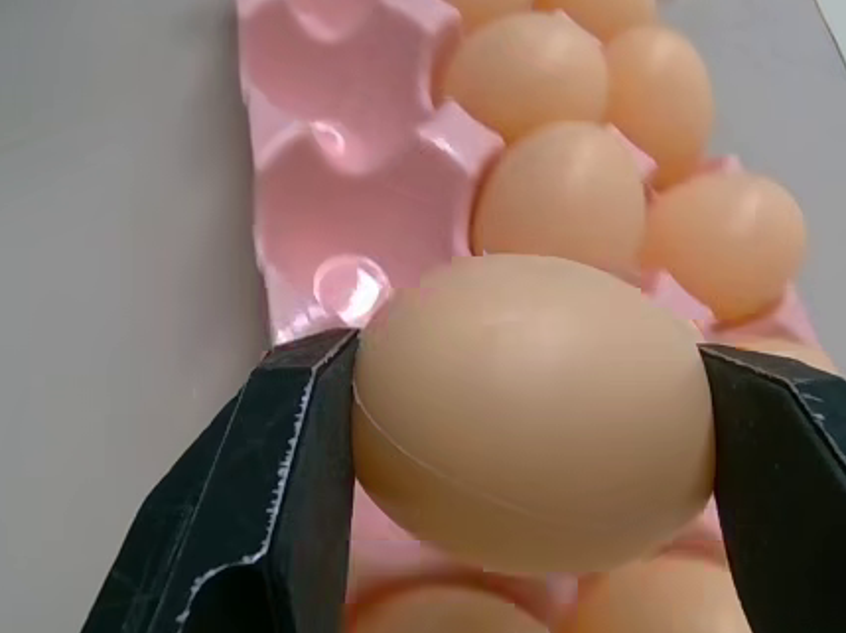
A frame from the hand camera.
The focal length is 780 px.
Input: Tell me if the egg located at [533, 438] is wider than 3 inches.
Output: no
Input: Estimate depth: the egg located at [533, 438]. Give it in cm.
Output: Approximately 8.5 centimetres.
